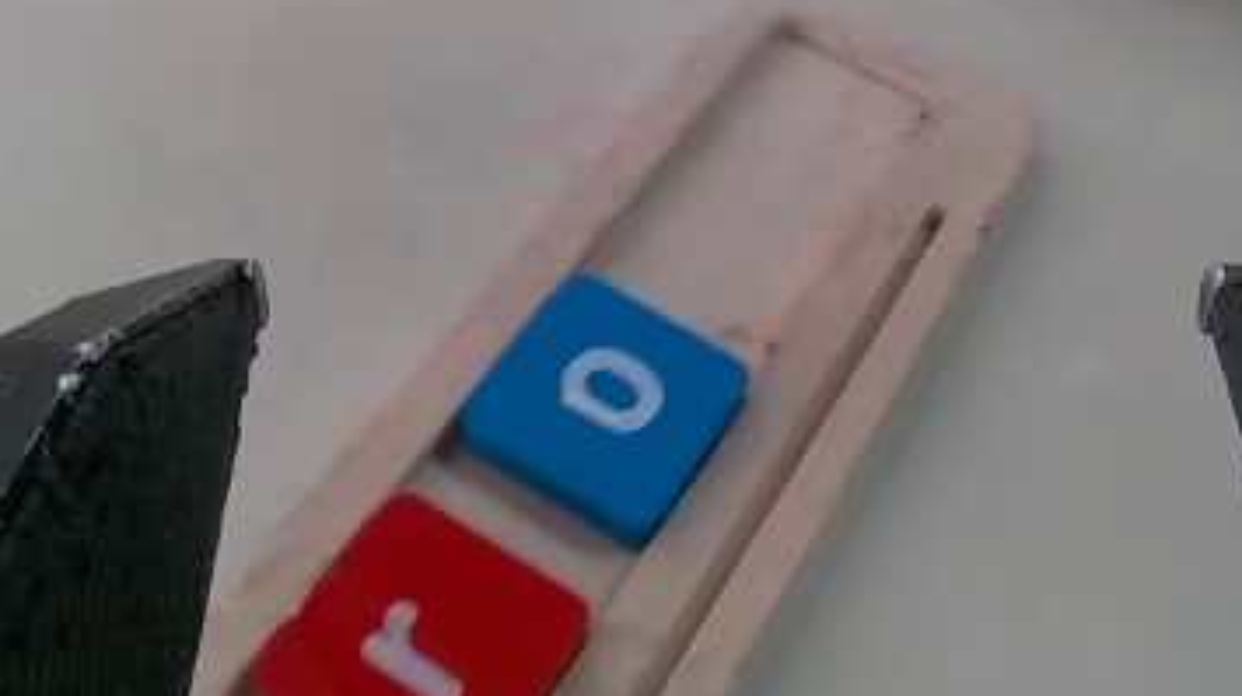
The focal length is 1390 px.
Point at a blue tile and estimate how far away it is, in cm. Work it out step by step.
Position in the image: (607, 403)
Edge pixels: (511, 345), (701, 464)
Apparent span = sqrt((701 - 511)^2 + (464 - 345)^2) = 224 px
Real span ≈ 3.2 cm
Depth = focal length * real span / apparent span = 1390 * 3.2 / 224 = 19.9 cm
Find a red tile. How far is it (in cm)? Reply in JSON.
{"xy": [428, 641], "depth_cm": 16.9}
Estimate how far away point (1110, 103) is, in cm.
25.6
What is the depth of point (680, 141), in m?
0.24
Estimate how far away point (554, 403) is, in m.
0.19
